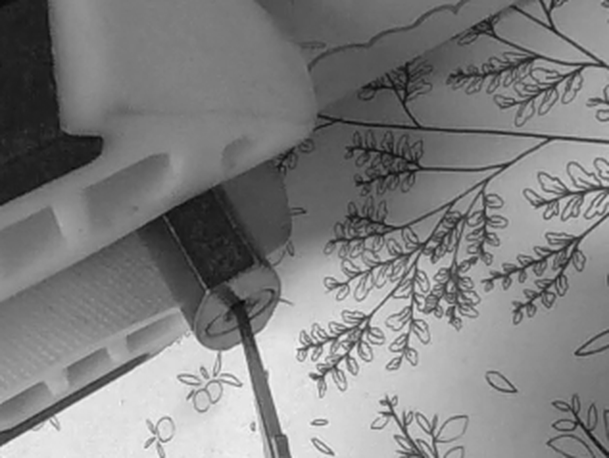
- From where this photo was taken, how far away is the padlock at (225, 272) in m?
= 0.087
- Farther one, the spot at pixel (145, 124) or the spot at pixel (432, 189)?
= spot at pixel (432, 189)
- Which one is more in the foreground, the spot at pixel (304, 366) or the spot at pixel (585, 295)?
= spot at pixel (585, 295)
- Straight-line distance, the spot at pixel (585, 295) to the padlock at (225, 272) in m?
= 0.062
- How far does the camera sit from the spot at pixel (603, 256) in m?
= 0.118
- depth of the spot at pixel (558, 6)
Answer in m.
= 0.135
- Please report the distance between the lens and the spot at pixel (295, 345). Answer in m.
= 0.152
